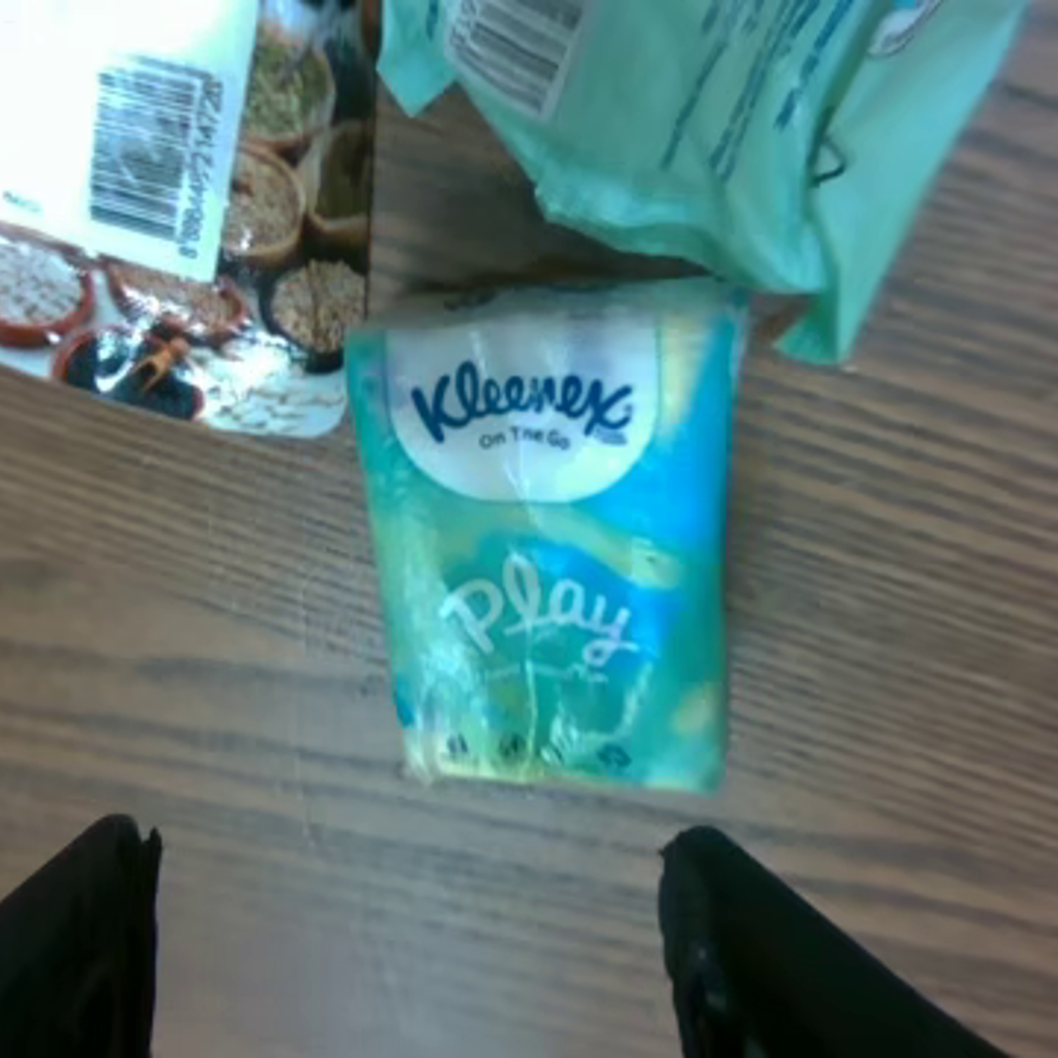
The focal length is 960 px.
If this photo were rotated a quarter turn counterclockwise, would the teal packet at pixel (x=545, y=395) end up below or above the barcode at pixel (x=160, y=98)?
above
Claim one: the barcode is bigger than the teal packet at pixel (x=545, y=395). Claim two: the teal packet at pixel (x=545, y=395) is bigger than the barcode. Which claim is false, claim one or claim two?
claim one
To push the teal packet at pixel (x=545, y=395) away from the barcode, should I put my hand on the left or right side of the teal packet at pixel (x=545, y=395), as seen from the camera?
left
